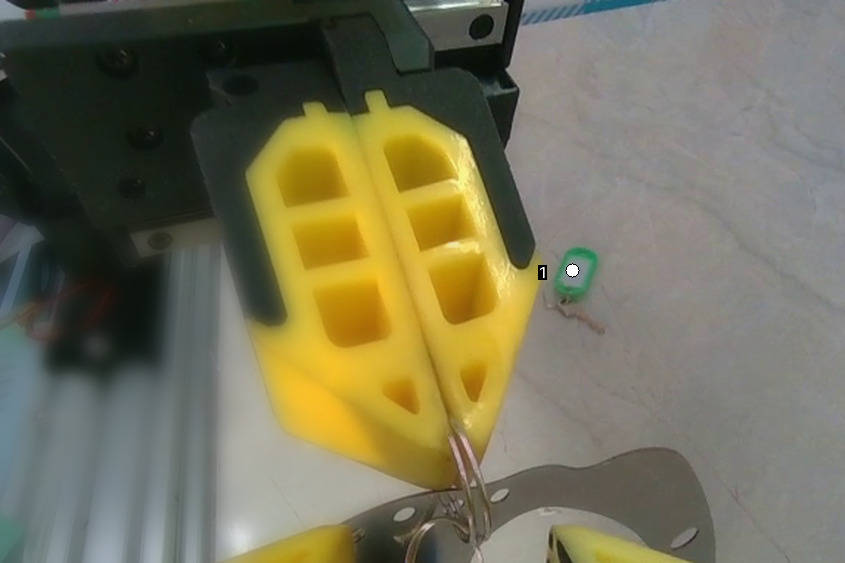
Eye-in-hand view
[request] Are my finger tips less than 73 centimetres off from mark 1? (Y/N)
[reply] Y
